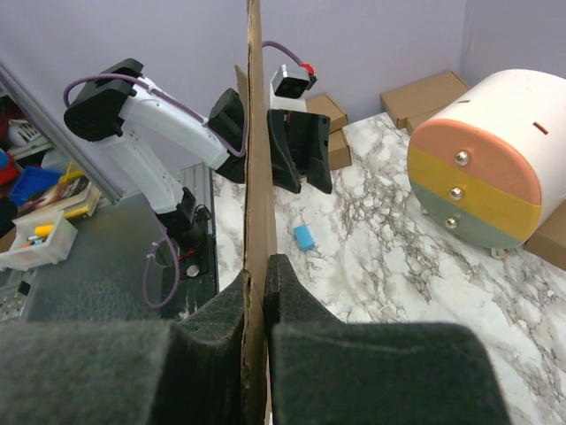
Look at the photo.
How far away from the viewer does pixel [217, 170] sit, in cm? Round it. Answer: 61
If I'm looking through this camera, how far away is pixel [359, 124], in cm? Round it. Answer: 95
What distance is there between pixel [172, 308] and pixel [217, 170], in cm? Round it. Answer: 32
What margin of depth does pixel [378, 31] have over pixel [172, 308], in cm? Round it. Answer: 11
